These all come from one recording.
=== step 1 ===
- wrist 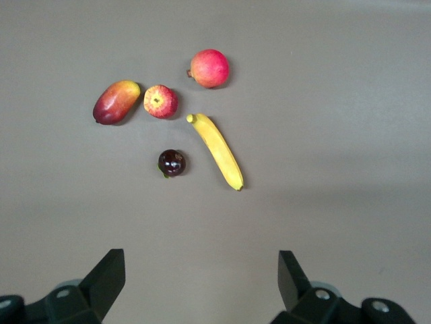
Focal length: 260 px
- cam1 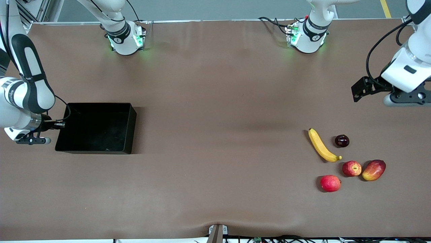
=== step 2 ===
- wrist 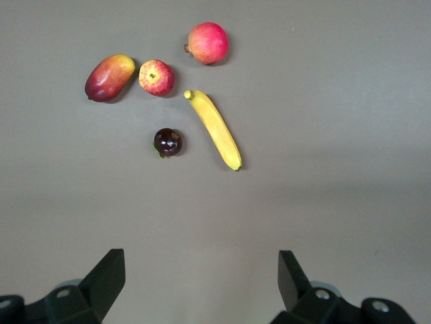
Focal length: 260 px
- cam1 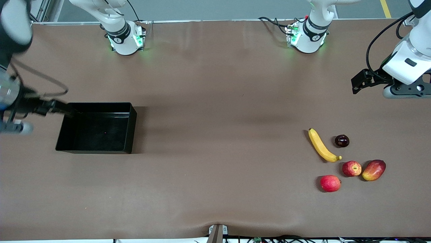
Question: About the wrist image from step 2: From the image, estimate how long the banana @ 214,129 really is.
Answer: about 7.1 inches

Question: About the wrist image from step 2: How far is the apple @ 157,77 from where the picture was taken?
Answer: about 20.1 inches

